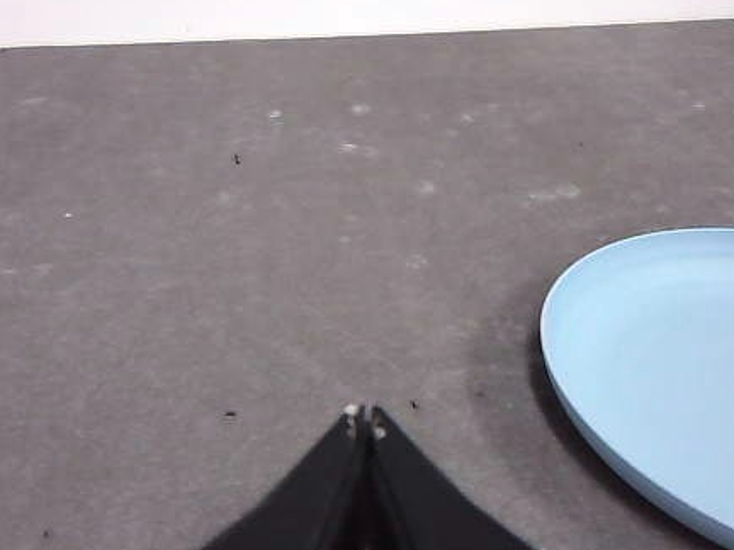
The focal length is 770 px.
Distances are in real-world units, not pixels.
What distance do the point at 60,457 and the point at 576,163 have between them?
1.194 ft

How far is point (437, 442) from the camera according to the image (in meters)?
0.292

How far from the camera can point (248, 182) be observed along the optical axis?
19.07 inches

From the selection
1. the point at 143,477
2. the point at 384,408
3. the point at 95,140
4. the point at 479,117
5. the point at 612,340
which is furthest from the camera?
the point at 479,117

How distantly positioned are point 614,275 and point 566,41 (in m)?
0.441

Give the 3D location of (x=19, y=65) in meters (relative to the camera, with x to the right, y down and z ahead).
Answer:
(-0.306, -0.185, 0.684)

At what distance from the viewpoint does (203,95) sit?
61.9 centimetres

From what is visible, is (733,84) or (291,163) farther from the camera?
(733,84)

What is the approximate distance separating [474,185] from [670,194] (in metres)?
0.118

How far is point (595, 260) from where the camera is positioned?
0.362 metres

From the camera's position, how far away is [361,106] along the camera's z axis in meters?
0.600

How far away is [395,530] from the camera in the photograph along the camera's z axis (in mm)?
90

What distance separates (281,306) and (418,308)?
66 mm

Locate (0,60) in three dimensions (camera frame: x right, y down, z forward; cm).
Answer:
(-32.7, -19.3, 69.4)

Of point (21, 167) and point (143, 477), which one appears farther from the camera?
point (21, 167)

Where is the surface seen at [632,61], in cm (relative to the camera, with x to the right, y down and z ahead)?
(23.4, -18.8, 68.3)

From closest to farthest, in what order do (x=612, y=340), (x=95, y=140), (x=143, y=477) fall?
(x=143, y=477) < (x=612, y=340) < (x=95, y=140)

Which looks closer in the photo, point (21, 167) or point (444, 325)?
point (444, 325)

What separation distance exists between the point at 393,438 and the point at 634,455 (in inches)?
7.71

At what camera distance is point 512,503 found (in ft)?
0.876

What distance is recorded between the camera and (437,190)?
47.6cm

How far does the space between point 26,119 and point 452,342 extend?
0.397 metres

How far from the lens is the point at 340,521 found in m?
0.095
